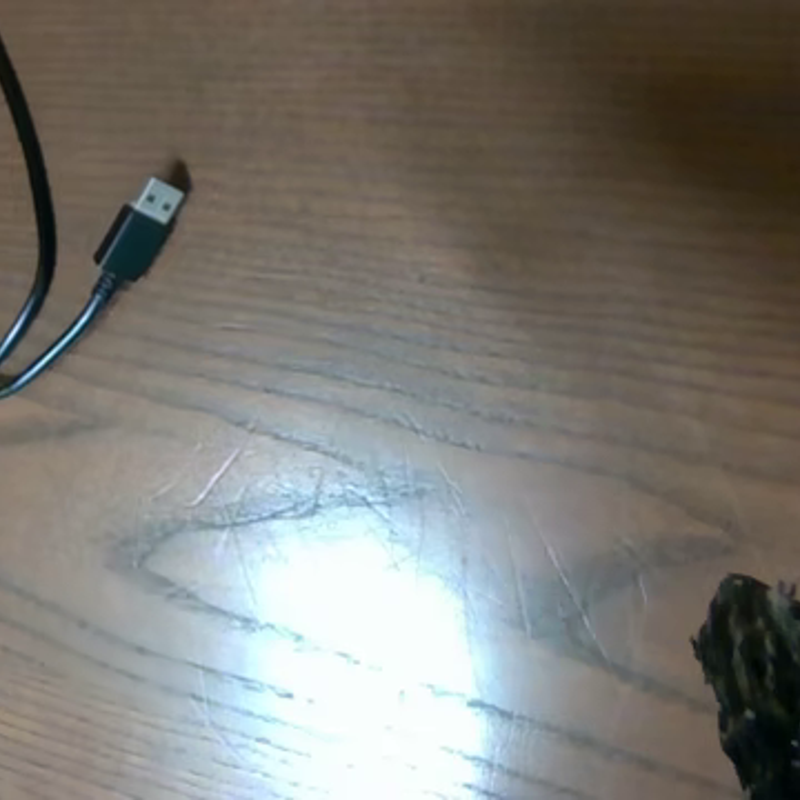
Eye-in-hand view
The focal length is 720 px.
Q1. Is the plug @ (141, 227) positioned to the left or right of the gripper in this frame?
A1. Left

Q2. Would the plug @ (141, 227) remain out ahead of the end effector after it moves 7 centimetres forward?
A2. Yes

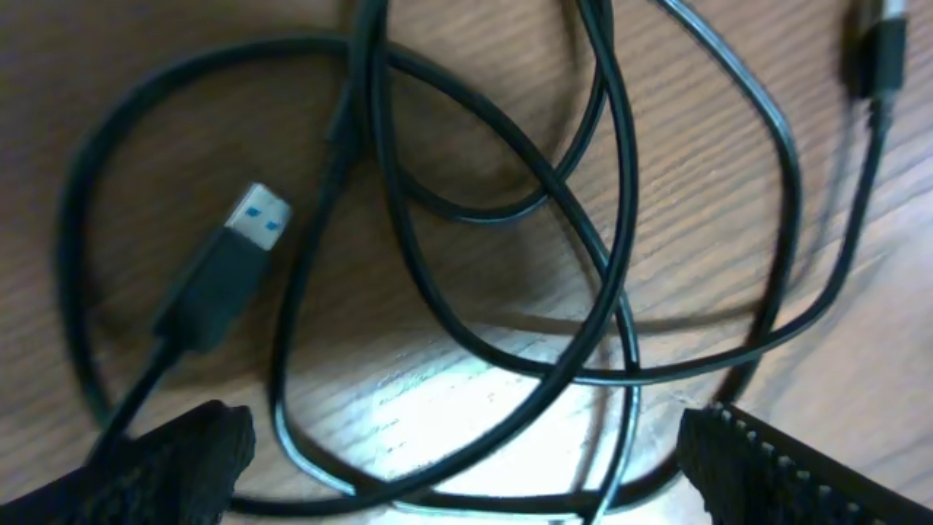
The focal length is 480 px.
Q3. Is the blue-tipped USB plug @ (250, 232) positioned to the left or right of the gripper in this frame?
A3. Left

Q4. Would the blue-tipped USB plug @ (250, 232) remain out ahead of the end effector after it moves 2 centimetres forward?
A4. Yes

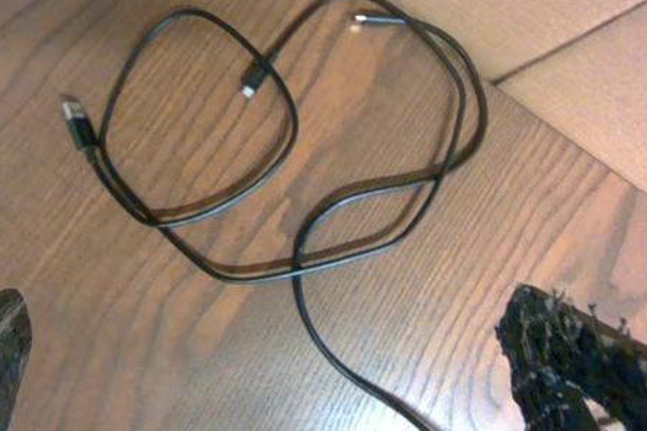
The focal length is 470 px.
Q5. Is the plug @ (77, 124) positioned to the left or right of the gripper in this frame?
A5. Left

Q6. Would the plug @ (77, 124) remain out ahead of the end effector after it moves 30 centimetres forward?
A6. No

